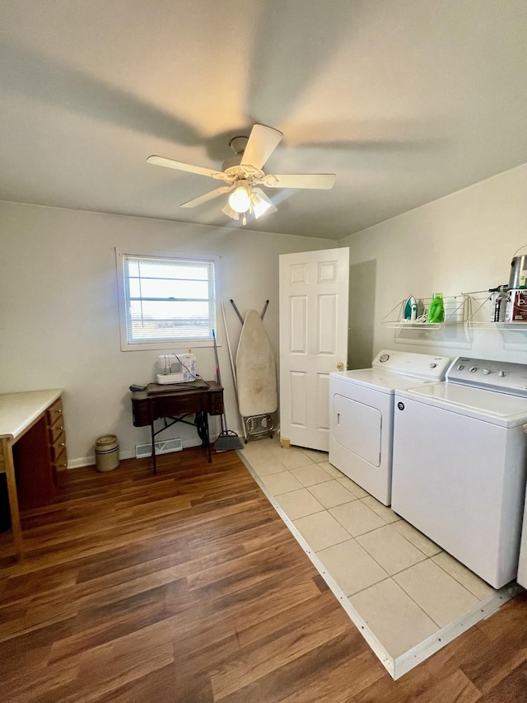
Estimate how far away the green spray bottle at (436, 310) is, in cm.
222.3
